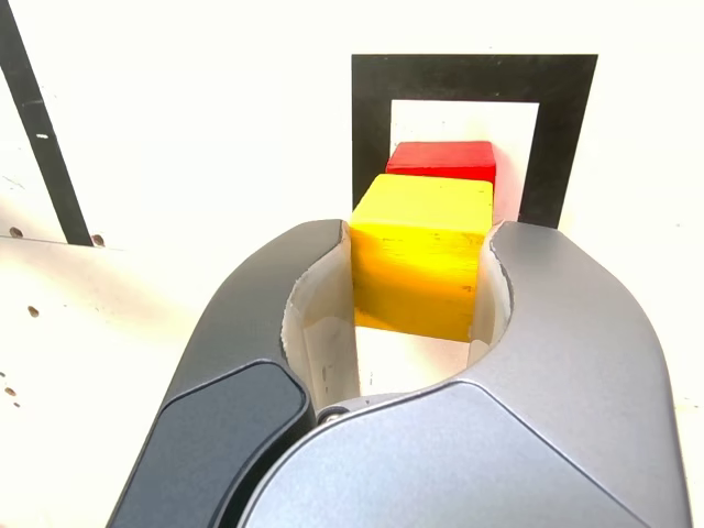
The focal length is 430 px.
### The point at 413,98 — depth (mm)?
about 188 mm

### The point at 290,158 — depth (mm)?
about 214 mm

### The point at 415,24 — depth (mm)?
about 174 mm

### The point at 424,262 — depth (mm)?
about 115 mm

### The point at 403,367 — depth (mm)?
about 260 mm

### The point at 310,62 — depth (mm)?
about 191 mm

